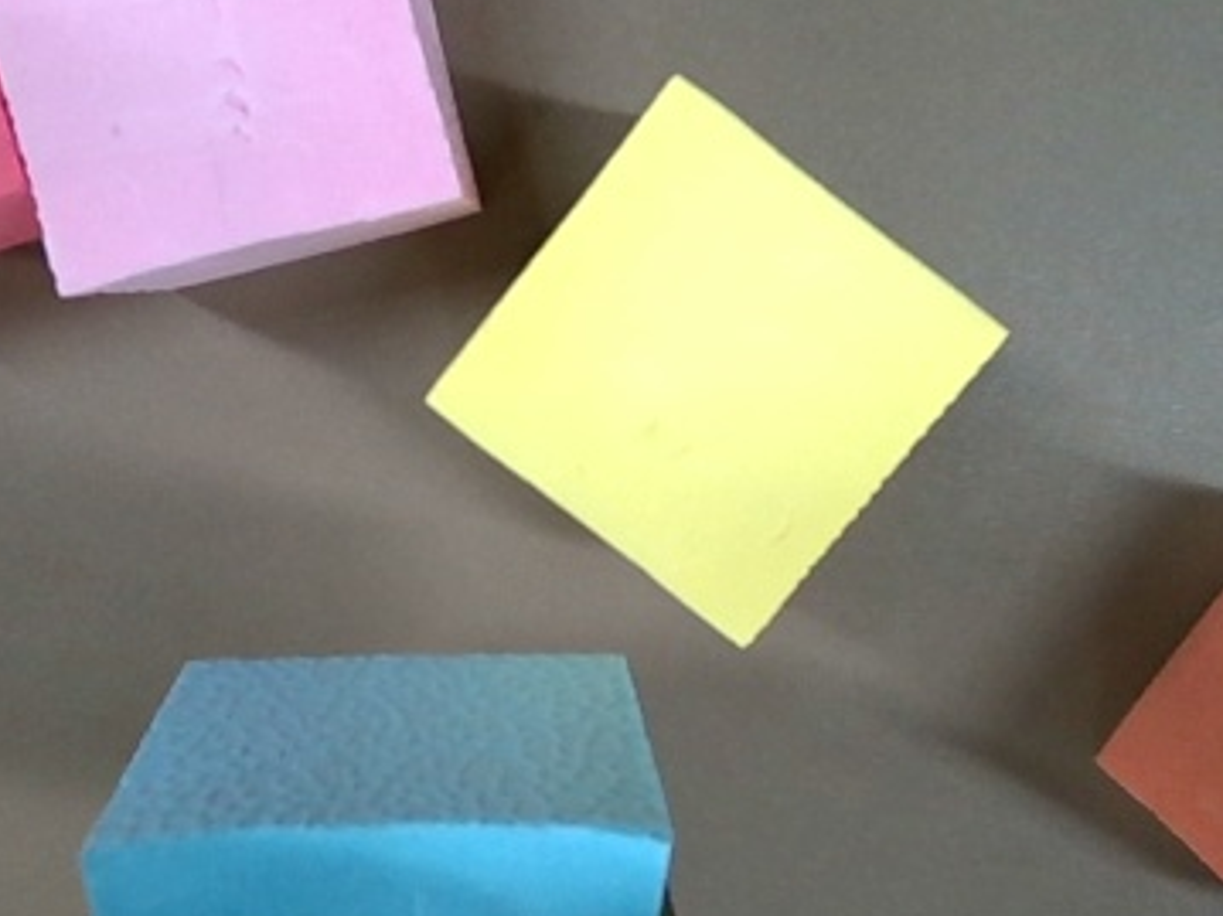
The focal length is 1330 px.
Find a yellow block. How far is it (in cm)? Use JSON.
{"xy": [717, 359], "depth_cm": 19.3}
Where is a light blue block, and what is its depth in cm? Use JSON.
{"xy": [376, 876], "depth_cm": 12.6}
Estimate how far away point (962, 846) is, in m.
0.265
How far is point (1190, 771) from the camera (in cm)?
23.1
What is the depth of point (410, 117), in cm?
19.1
